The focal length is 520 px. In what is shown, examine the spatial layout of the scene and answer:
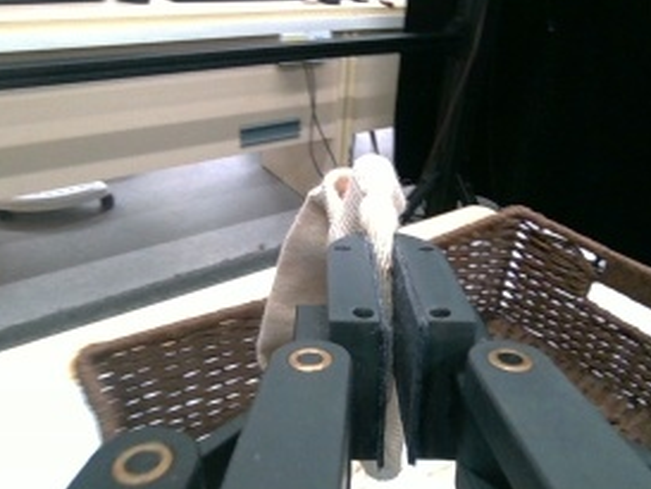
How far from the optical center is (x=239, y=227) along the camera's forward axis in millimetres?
1874

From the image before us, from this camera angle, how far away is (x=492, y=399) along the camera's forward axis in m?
0.06

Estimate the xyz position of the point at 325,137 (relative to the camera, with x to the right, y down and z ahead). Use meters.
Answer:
(-0.001, -0.366, 1.771)

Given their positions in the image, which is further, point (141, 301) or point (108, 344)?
point (141, 301)

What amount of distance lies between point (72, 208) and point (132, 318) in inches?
63.76

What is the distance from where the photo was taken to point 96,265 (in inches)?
64.30

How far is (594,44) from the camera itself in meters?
1.35

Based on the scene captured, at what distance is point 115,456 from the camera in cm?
5.7

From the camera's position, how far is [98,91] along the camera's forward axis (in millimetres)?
1320

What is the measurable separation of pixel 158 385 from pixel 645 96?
137.0 centimetres

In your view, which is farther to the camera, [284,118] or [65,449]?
[284,118]

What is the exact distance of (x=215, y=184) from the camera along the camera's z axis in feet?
7.08

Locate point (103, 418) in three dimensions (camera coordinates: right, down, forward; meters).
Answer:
(-0.106, 0.083, 0.246)

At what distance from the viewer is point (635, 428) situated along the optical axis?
394 millimetres

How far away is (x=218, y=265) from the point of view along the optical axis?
5.446ft

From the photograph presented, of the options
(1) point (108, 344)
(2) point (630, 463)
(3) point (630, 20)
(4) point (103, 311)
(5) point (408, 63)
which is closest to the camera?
(2) point (630, 463)

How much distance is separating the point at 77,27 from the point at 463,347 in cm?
136.7

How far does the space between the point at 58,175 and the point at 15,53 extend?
326 mm

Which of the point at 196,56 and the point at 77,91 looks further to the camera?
the point at 77,91

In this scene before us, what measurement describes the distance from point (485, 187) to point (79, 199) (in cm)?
142.5

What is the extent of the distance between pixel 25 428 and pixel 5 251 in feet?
5.04

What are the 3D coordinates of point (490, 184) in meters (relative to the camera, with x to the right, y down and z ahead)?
(0.548, -0.199, 1.727)

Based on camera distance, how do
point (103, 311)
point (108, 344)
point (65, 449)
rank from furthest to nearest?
point (103, 311)
point (65, 449)
point (108, 344)
